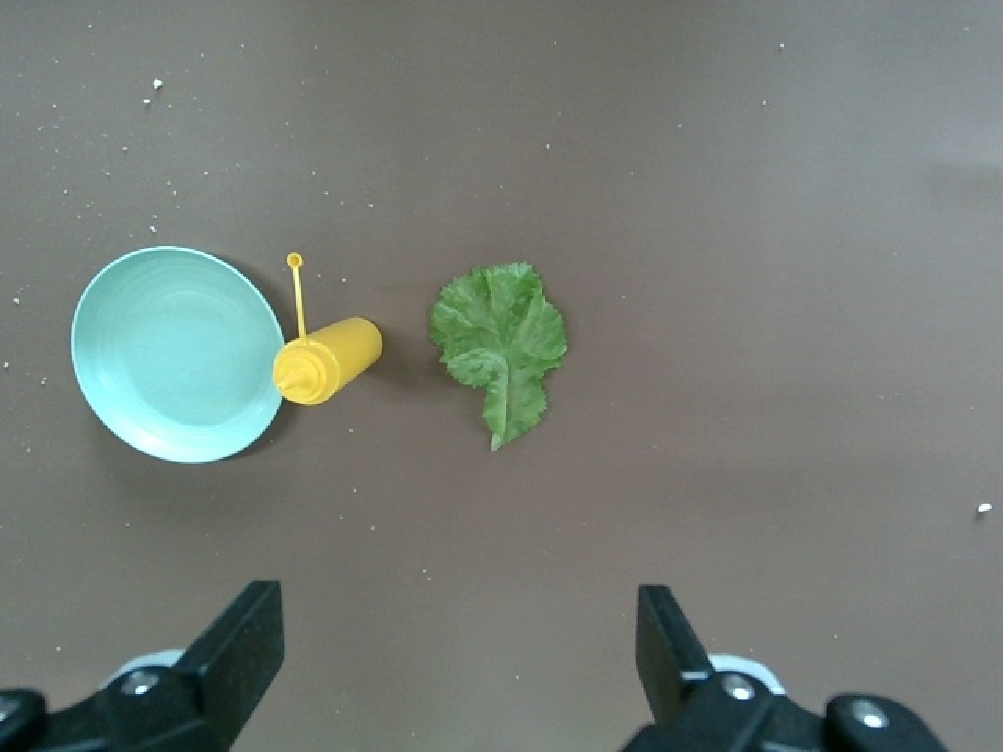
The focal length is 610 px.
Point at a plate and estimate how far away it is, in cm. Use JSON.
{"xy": [176, 337], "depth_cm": 56.0}
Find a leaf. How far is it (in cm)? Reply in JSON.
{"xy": [496, 328], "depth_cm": 54.3}
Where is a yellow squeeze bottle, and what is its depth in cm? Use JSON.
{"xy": [315, 364], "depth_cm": 41.3}
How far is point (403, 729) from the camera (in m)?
0.642
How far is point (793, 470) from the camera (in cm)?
57.1
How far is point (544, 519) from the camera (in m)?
0.589
